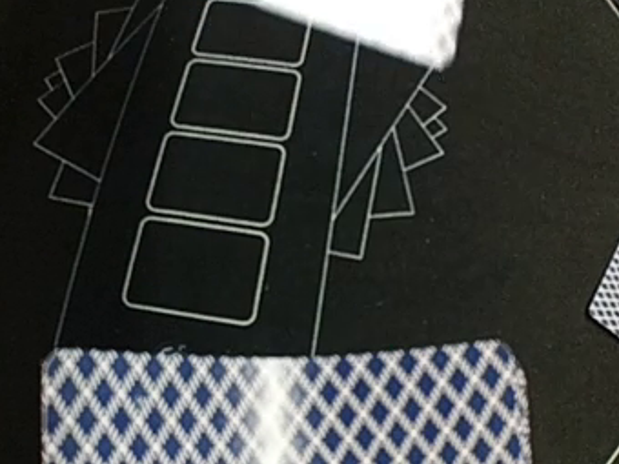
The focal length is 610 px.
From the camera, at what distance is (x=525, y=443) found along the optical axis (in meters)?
0.070

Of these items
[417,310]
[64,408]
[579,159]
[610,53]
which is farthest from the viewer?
[610,53]

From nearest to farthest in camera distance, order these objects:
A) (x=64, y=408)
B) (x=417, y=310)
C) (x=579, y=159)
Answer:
(x=64, y=408), (x=417, y=310), (x=579, y=159)

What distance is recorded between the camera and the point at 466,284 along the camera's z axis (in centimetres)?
20.7

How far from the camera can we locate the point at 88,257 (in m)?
0.205

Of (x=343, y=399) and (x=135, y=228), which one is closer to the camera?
(x=343, y=399)

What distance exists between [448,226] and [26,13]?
20.7cm

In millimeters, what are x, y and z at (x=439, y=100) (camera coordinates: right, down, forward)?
(51, -52, 237)

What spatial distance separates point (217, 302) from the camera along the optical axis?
201mm

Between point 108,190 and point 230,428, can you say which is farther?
point 108,190

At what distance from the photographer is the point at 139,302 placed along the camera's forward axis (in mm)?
199

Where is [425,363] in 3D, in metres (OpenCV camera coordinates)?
(0.014, 0.016, 0.073)

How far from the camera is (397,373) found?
72mm

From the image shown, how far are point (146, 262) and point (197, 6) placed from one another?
0.118 m

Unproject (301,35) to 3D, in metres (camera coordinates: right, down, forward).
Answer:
(-0.003, -0.082, 0.247)

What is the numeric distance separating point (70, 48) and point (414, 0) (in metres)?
0.203

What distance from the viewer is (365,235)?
0.697 feet

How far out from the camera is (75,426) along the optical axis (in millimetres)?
61

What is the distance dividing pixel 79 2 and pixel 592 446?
10.85 inches

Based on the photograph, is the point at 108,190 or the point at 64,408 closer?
the point at 64,408

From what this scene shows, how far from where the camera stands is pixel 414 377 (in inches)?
2.82

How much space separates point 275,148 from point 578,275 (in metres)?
0.121

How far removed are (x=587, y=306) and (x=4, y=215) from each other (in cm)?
21.7
